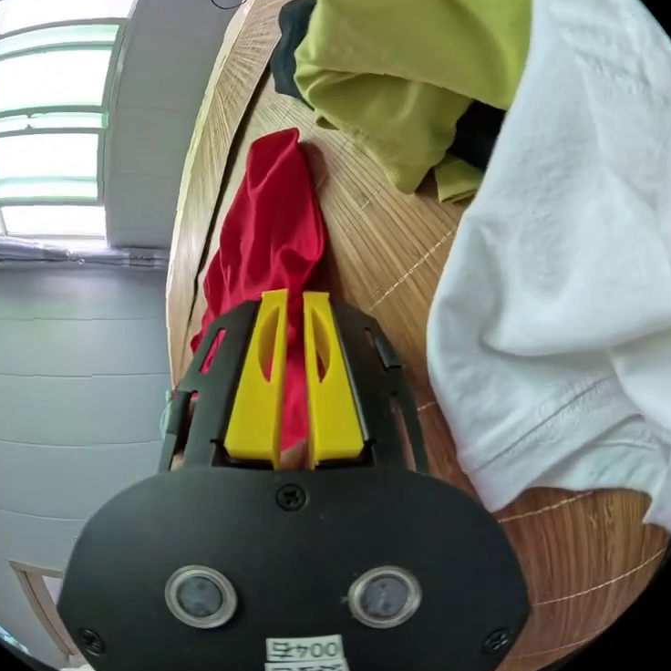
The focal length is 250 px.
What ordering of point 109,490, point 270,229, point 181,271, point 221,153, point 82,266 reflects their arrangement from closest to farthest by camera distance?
1. point 270,229
2. point 221,153
3. point 181,271
4. point 109,490
5. point 82,266

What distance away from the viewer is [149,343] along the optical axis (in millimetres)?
2011

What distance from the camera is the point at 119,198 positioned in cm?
152.4

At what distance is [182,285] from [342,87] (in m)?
0.922

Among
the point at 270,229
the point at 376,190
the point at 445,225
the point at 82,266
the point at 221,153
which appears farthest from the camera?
the point at 82,266

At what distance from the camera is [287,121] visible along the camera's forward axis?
0.741 feet

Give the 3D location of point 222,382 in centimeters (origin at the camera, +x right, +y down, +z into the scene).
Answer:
(-3.5, 1.5, 7.4)

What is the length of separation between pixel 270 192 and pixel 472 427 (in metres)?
0.220

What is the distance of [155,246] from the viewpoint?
217.8 cm

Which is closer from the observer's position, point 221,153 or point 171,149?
point 221,153

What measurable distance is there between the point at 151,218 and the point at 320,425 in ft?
9.151

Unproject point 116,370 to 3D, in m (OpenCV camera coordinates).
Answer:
(-1.903, 0.377, 1.691)

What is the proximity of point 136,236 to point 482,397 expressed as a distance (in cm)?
299.5

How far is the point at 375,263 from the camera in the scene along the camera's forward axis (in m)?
0.159

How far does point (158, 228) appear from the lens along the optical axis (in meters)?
2.009

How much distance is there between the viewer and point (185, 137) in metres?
1.378

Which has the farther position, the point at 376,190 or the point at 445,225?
the point at 376,190

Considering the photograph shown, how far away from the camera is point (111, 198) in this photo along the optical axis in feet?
4.845

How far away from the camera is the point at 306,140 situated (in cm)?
20.2

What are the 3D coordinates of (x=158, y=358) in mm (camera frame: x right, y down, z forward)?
(-1641, 262, 1997)

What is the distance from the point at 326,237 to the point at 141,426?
7.504 feet

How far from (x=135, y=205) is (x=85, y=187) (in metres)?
0.586

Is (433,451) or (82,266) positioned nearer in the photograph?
(433,451)
